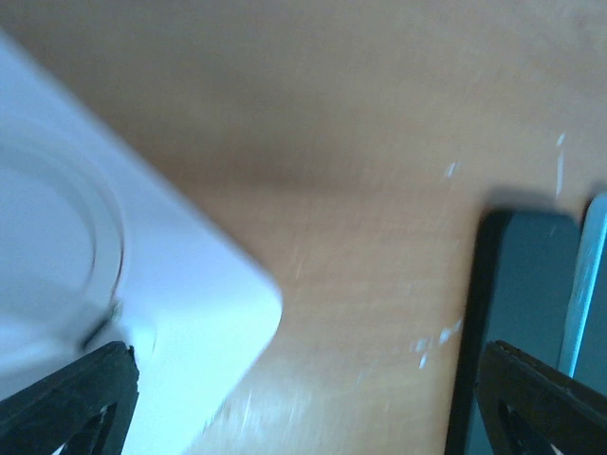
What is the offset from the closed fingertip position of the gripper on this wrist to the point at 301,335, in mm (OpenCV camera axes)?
(-1, 5, 42)

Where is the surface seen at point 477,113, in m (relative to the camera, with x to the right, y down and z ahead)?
(0.081, -0.053, 0.168)

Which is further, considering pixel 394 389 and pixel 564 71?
pixel 564 71

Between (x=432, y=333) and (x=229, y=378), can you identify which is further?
(x=432, y=333)

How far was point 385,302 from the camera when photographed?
156mm

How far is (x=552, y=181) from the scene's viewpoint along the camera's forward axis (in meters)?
0.21

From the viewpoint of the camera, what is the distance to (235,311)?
0.362ft

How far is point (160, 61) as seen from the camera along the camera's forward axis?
0.335 feet

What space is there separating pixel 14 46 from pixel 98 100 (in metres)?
0.02

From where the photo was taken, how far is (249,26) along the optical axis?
0.370 feet

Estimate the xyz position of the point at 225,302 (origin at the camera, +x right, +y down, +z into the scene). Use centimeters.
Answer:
(-2.2, 2.2, 10.9)

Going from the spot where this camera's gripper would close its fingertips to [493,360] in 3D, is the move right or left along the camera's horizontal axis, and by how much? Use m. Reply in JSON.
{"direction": "right", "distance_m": 0.043}

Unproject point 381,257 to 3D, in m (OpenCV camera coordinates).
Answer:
(0.033, 0.012, 0.151)

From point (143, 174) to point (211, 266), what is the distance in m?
0.03

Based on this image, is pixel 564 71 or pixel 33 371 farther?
pixel 564 71

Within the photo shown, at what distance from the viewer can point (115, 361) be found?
0.09 metres

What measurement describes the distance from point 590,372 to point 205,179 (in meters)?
0.27

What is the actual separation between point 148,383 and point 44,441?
0.04 meters

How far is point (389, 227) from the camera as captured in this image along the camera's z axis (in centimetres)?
15.1

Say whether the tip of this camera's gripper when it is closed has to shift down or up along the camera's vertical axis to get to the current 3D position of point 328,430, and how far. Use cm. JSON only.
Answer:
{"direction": "down", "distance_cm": 4.8}

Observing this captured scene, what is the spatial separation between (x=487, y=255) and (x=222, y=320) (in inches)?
5.09

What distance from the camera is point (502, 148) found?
0.592ft

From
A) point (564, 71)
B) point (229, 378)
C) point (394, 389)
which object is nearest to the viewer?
point (229, 378)

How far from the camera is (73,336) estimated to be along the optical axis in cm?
9.1

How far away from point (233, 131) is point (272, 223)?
0.03m

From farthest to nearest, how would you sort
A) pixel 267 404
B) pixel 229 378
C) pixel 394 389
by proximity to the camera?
pixel 394 389
pixel 267 404
pixel 229 378

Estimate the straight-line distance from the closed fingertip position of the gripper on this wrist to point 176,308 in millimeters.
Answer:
38
